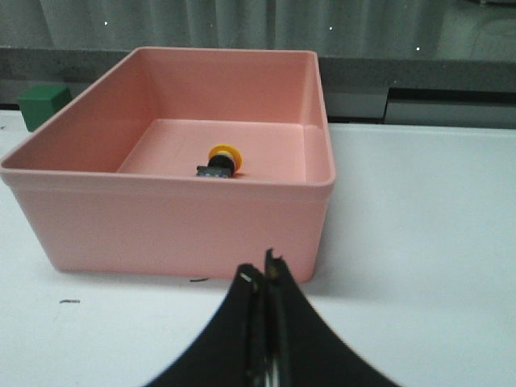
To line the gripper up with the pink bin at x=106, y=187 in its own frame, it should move 10.6 cm left and 2.7 cm down.
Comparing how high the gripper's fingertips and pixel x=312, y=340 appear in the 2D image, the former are higher.
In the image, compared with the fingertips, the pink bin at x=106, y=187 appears higher.
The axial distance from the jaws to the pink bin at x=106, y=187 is 15.7 cm.
